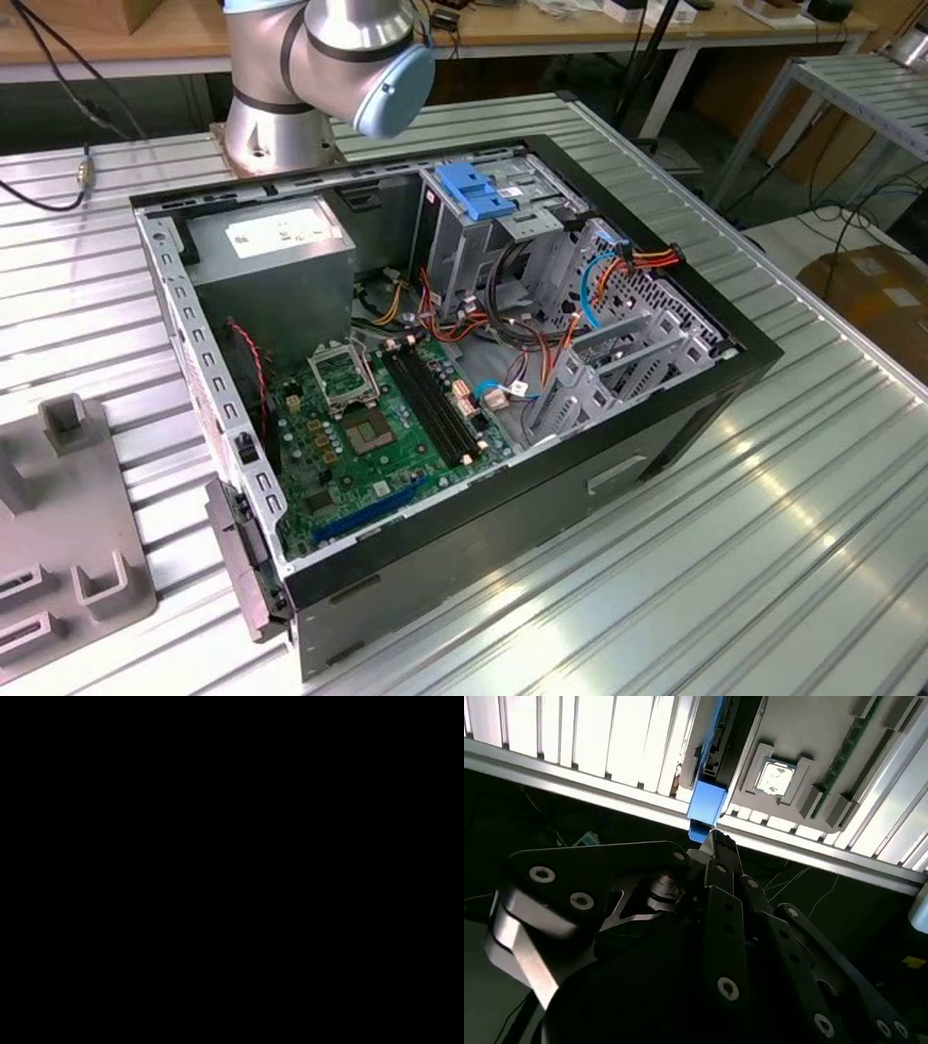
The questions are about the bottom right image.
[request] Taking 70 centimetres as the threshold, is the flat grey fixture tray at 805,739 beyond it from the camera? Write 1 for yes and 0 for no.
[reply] 0
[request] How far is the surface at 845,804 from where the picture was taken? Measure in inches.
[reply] 12.5 inches.
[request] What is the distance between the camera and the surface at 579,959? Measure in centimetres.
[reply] 7.2 centimetres.
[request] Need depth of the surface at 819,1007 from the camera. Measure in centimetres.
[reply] 7.2 centimetres.
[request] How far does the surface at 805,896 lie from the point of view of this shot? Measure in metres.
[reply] 1.480 metres.
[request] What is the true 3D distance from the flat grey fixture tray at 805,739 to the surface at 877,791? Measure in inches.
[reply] 4.5 inches.
